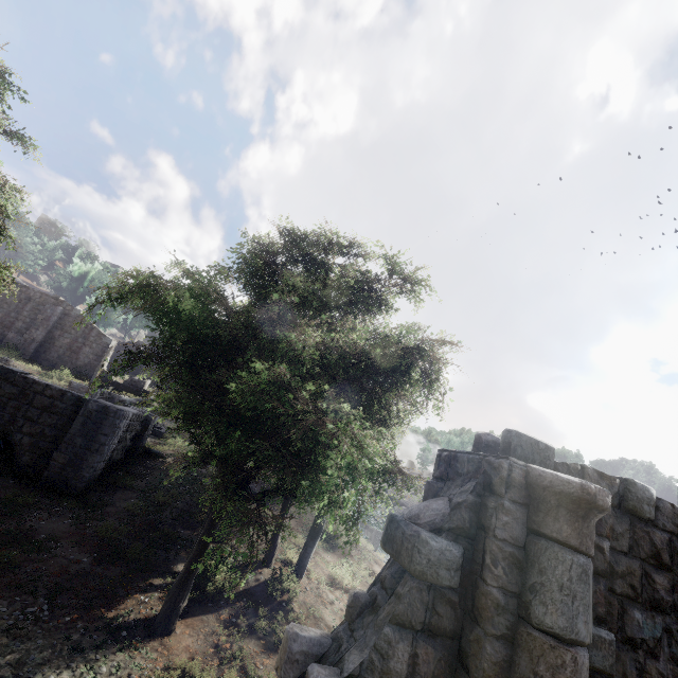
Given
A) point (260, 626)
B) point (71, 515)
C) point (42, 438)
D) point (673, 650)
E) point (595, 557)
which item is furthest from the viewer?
point (42, 438)

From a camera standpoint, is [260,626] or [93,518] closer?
[260,626]

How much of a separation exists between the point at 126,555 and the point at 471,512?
34.7 feet

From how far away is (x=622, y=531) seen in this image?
3760 millimetres

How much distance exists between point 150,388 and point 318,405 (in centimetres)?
3657

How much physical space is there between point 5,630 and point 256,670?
4952 mm

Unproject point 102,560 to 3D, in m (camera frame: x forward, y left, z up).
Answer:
(9.17, 6.41, -6.00)

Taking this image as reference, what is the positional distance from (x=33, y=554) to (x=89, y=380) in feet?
85.1

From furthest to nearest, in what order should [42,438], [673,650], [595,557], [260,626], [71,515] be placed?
[42,438]
[71,515]
[260,626]
[673,650]
[595,557]

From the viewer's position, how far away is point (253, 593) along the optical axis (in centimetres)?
974

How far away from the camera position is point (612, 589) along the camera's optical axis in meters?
3.55

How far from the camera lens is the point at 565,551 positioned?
9.66ft

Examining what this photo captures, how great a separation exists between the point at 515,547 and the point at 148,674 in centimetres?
786

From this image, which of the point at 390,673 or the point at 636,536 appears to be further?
the point at 636,536

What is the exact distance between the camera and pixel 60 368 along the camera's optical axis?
28.2 metres

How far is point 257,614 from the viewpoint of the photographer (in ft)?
29.6

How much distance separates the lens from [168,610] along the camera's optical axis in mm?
7742

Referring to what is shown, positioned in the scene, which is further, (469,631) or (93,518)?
(93,518)

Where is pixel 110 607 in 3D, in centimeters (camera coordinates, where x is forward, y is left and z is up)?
(782, 527, -620)

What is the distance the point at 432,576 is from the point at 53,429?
48.5 feet

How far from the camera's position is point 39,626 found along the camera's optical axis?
6.77 m

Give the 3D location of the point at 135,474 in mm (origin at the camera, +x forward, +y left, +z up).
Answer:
(15148, 9113, -6036)

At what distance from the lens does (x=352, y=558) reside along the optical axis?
1480 cm
